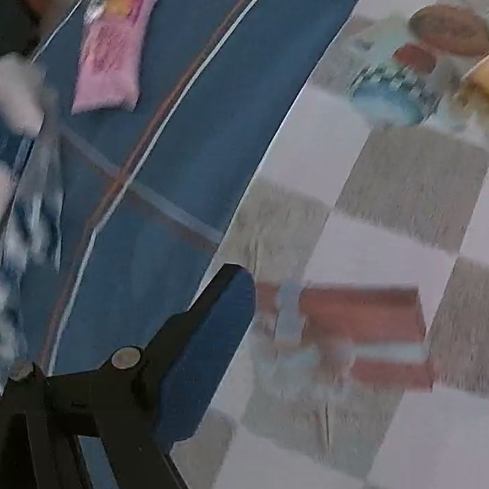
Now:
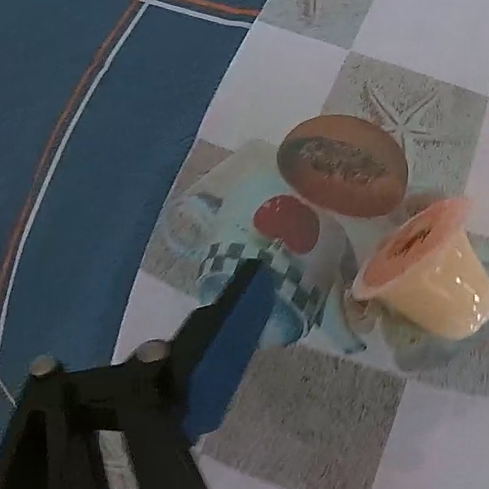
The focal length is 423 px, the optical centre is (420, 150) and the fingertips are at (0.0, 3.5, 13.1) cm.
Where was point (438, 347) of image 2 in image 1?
out of view
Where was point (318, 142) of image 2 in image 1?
[435, 17]
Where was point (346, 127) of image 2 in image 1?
[453, 11]
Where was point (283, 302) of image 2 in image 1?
[410, 100]
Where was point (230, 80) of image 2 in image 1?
out of view
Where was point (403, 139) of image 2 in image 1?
[487, 19]
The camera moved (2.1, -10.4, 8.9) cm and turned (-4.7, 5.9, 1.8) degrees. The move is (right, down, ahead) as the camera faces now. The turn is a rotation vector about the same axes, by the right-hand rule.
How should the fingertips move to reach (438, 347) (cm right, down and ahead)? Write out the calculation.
In image 1: out of view, so can't triangulate
Depth by eye ≈ 14.6 cm
Right of the camera ≈ 0.7 cm
Down from the camera ≈ 7.4 cm
From the fingertips = (right, down, depth) − fingertips = (0.7, 7.4, 14.6) − (0.0, 3.5, 13.1) = (0.7, 3.9, 1.5) cm
Would the fingertips close on that exact spot? no
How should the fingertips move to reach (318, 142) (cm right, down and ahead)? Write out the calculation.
In image 1: (435, 17)
Lens distortion: small
Without the rotation = (435, 17) rotated by (4.7, -5.9, -1.8) degrees = (386, -22)
Shift in y = -22 − 142 = -164 px
Pixels from centre = -22 − 150 = -172 px
Depth = (focal length × move down − pixels from centre × move ahead) ÷ shift = (423 × (-10.4) − (-172) × 8.9) ÷ (-164) = (-4399.2 − (-1530.8)) ÷ (-164) = -2868.4 ÷ (-164) = 17.5 cm
Right of the camera = (x − centre x) × depth ÷ focal length = (318 − 420) × 17.5 ÷ 423 = -4.2 cm
Down from the camera = (y − centre y) × depth ÷ focal length = (142 − 150) × 17.5 ÷ 423 = -0.3 cm
From the fingertips = (right, down, depth) − fingertips = (-4.2, -0.3, 17.5) − (0.0, 3.5, 13.1) = (-4.2, -3.8, 4.4) cm
Would the fingertips close on that exact spot? no
